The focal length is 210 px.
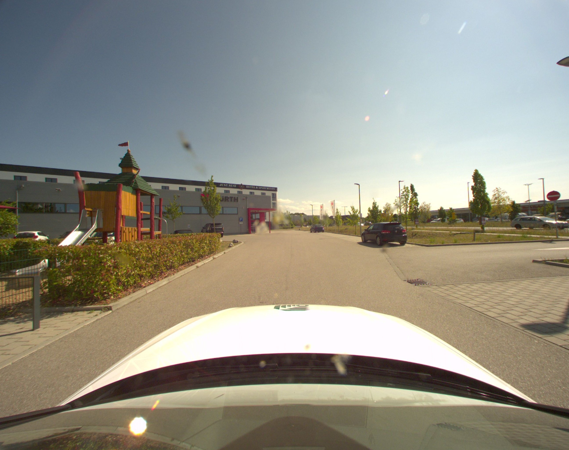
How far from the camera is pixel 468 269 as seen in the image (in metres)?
6.30

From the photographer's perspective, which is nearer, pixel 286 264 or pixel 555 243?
pixel 286 264

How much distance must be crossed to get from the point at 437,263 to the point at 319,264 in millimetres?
4078

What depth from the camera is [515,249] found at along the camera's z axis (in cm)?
950

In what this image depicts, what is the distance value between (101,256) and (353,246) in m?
12.1

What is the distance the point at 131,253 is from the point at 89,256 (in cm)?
72

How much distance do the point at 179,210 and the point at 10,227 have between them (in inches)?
743

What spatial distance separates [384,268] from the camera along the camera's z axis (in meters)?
7.01

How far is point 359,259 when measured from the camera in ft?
28.9

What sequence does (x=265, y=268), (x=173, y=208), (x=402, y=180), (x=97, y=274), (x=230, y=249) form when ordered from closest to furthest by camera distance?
(x=97, y=274) → (x=265, y=268) → (x=230, y=249) → (x=173, y=208) → (x=402, y=180)

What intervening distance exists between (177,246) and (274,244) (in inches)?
372

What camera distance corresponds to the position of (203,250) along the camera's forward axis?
9237 mm

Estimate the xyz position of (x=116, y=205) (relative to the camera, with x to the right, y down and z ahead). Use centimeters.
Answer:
(-682, -73, 847)

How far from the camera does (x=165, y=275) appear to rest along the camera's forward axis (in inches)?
245

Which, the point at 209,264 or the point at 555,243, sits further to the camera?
the point at 555,243

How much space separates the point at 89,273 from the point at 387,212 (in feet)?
259

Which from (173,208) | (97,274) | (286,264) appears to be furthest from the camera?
(173,208)

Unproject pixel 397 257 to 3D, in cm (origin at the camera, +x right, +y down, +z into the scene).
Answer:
(460, 140, 901)

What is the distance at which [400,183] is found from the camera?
101ft

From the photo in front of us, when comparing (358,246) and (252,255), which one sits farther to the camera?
(358,246)

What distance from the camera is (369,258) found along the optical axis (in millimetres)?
9008

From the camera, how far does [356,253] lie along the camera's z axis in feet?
34.7

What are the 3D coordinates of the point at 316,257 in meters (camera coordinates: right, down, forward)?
(1.26, 1.49, 9.63)
